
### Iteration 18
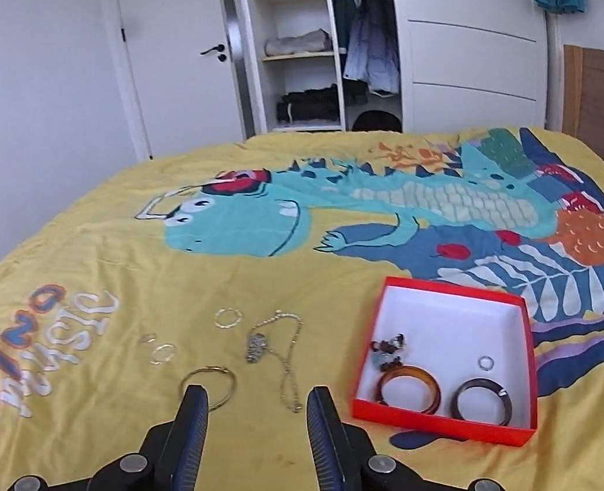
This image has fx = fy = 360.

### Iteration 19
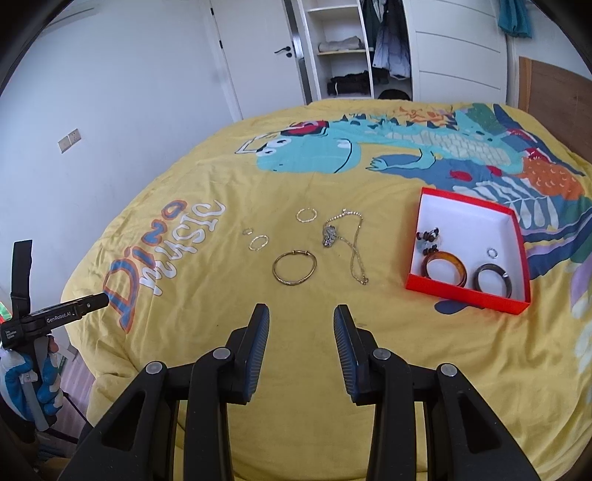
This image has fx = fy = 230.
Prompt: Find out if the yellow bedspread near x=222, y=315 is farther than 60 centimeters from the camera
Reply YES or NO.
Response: NO

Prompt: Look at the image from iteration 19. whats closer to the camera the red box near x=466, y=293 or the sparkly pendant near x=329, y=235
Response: The red box

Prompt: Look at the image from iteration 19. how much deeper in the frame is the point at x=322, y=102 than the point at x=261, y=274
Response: 67.3 centimeters

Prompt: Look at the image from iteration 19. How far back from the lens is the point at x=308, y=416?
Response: 20.5 centimeters

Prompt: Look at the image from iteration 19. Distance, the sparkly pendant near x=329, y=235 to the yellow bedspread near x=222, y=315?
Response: 22.1 centimeters

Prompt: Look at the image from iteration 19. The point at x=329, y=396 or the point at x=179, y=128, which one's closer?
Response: The point at x=329, y=396

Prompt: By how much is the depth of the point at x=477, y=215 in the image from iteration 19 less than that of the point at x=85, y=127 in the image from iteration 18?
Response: 158.5 centimeters

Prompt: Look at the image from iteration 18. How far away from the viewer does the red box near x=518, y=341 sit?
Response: 40.0 centimeters

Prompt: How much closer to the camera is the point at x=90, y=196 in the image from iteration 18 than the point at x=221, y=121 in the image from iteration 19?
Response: 90.2 centimeters

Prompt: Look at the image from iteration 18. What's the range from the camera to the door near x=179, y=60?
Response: 198.9 centimeters

